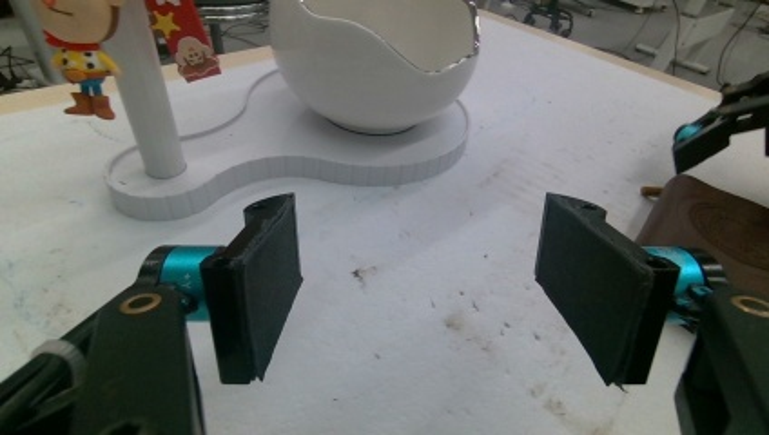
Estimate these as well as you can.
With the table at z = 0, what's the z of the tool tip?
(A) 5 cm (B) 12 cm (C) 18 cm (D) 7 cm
(D) 7 cm
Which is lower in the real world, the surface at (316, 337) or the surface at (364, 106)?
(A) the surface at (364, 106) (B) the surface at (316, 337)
(B) the surface at (316, 337)
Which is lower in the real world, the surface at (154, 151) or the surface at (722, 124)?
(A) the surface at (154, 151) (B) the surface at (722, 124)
(A) the surface at (154, 151)
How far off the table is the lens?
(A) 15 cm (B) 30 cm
(A) 15 cm
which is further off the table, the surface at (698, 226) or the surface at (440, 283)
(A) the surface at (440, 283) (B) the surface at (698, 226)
(B) the surface at (698, 226)
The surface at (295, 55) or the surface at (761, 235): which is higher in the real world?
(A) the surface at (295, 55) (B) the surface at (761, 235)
(A) the surface at (295, 55)
